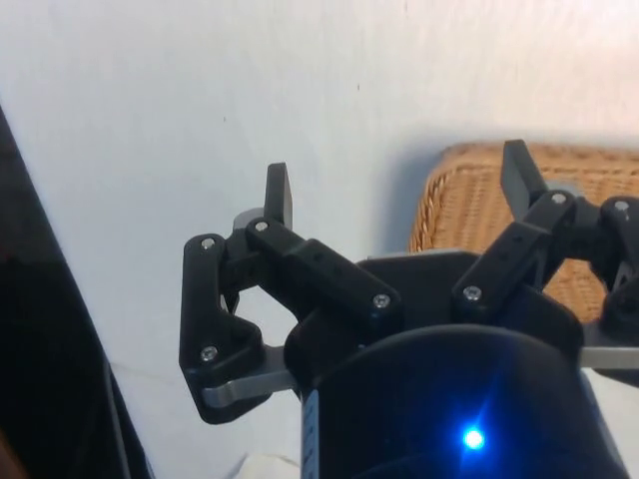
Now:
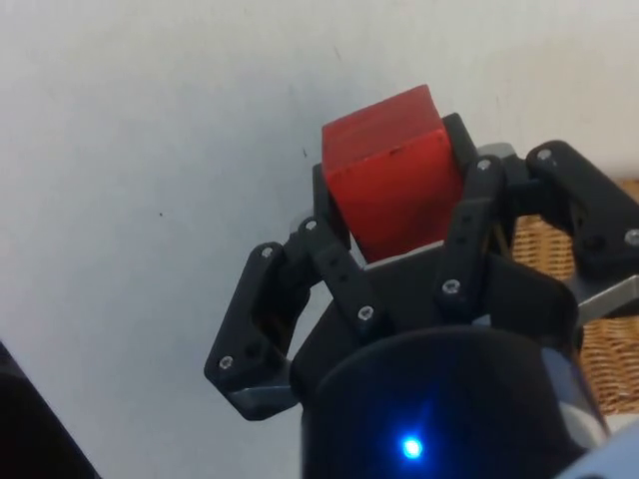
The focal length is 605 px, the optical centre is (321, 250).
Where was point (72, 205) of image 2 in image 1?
[150, 101]
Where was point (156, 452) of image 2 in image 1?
[161, 327]
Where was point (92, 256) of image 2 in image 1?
[155, 148]
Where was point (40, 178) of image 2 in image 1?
[128, 72]
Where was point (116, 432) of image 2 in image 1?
[130, 306]
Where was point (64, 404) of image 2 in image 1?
[90, 276]
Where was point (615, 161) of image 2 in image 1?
[587, 135]
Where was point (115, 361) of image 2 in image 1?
[148, 243]
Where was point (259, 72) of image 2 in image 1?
[341, 17]
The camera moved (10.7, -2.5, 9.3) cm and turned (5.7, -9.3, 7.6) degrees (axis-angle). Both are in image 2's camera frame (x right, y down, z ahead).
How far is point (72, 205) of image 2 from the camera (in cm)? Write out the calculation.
In image 1: (150, 101)
Lens distortion: small
Without the rotation = (150, 101) rotated by (-5.7, 9.3, -7.6) degrees = (241, 184)
Shift in x = 241 - 72 = 169 px
Pixels from centre = 241 - 321 = -80 px
Depth = (focal length * move right - pixels from centre * move ahead) / shift = (605 * 10.7 - (-80) * 9.3) / 169 = (6473.5 - (-744)) / 169 = 7217.5 / 169 = 42.7 cm
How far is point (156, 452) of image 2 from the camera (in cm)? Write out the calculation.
In image 1: (161, 327)
Lens distortion: small
Without the rotation = (161, 327) rotated by (-5.7, 9.3, -7.6) degrees = (276, 400)
Shift in x = 276 - 156 = 120 px
Pixels from centre = 276 - 321 = -45 px
Depth = (focal length * move right - pixels from centre * move ahead) / shift = (605 * 10.7 - (-45) * 9.3) / 120 = (6473.5 - (-418.5)) / 120 = 6892 / 120 = 57.4 cm
